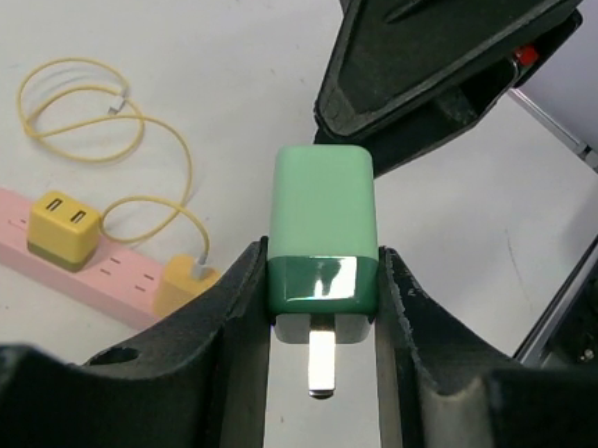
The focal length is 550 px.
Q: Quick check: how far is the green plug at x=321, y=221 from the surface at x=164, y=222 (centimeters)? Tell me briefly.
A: Best guess: 37.5 cm.
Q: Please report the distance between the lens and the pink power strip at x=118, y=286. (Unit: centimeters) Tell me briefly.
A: Around 41.3 cm.
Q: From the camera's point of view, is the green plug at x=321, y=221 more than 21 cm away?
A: No
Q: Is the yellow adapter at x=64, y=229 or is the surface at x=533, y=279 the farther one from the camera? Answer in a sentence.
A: That would be the surface at x=533, y=279.
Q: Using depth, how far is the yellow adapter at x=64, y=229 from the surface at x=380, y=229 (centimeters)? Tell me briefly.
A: 29.3 cm
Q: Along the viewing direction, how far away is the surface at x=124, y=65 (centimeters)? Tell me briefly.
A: Looks like 56.8 cm.
